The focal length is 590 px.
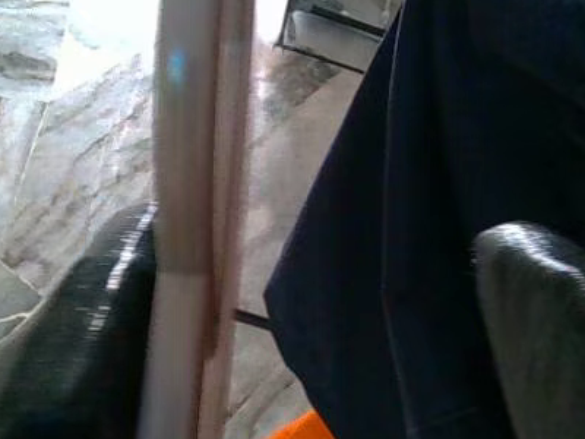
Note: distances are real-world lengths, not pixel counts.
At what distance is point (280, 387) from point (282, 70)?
65.5 cm

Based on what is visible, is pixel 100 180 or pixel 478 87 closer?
pixel 478 87

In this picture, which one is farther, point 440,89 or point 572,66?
point 440,89

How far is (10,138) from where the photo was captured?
98.5cm

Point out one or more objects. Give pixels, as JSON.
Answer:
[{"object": "dark navy knitted garment", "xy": [497, 185]}]

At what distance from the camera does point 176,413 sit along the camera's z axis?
6.3 cm

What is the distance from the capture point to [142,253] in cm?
7.2

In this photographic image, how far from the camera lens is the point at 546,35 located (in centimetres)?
15.2

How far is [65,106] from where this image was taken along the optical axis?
1.045 metres

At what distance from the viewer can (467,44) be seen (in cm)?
18.6

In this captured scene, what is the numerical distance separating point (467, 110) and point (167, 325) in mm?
148

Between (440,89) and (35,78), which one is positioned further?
(35,78)

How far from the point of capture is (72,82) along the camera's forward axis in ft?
3.544

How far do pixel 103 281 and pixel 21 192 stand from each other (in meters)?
0.953

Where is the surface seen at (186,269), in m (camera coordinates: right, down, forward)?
(-0.012, 0.006, 0.069)

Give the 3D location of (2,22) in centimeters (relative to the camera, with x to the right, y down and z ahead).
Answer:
(-54.5, -37.0, 112.9)

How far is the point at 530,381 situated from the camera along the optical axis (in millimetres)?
77

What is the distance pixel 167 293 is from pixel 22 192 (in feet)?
3.135
